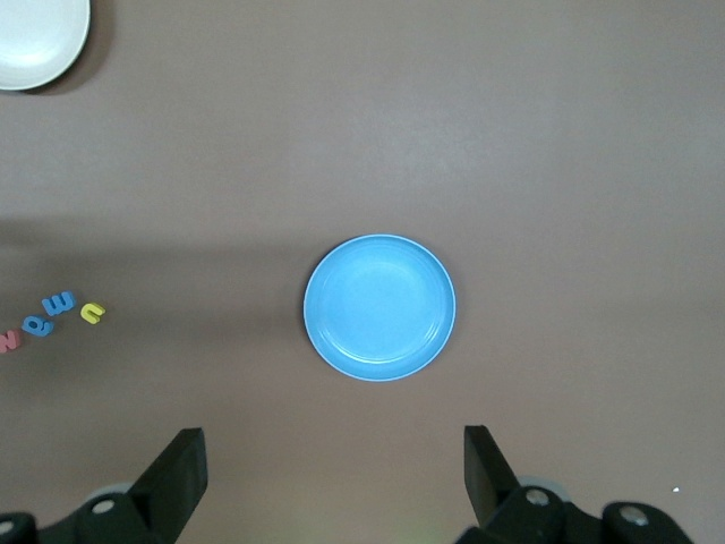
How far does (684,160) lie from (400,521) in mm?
646

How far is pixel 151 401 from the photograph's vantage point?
0.604 meters

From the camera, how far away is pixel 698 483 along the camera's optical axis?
667 mm

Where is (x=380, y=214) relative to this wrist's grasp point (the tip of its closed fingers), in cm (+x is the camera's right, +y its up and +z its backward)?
(3.0, 13.6, -40.6)

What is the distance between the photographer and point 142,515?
109 millimetres

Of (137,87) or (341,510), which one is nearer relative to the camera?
(137,87)

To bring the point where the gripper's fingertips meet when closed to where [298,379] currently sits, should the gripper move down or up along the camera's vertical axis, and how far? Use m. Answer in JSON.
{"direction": "down", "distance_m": 0.086}

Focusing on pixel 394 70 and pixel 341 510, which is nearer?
pixel 394 70

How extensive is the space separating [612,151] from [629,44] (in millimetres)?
129

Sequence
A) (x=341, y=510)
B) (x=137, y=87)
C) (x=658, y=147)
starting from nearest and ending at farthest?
1. (x=137, y=87)
2. (x=658, y=147)
3. (x=341, y=510)

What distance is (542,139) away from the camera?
560mm

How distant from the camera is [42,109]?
20.72 inches

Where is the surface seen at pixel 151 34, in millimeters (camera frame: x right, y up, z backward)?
(-255, 285, -517)

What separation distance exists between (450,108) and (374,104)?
9.5 cm

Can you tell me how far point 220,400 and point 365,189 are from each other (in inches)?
13.83

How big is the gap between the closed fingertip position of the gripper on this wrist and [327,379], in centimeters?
45.5

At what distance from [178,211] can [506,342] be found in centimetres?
47.3

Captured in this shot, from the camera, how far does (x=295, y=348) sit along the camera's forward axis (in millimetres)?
598

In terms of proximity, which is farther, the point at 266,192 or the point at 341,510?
the point at 341,510

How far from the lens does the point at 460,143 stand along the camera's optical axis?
21.93 inches

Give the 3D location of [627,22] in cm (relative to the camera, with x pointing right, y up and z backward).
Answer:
(32.4, 31.2, -53.8)

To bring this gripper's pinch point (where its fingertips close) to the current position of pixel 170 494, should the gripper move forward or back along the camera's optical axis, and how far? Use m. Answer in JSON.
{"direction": "back", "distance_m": 0.043}

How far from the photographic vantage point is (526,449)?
64.3 cm

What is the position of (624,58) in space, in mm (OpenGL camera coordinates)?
(327, 271, -546)

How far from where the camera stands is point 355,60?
0.533m

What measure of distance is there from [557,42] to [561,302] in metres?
0.334

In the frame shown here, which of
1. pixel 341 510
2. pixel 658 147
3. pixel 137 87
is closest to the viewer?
pixel 137 87
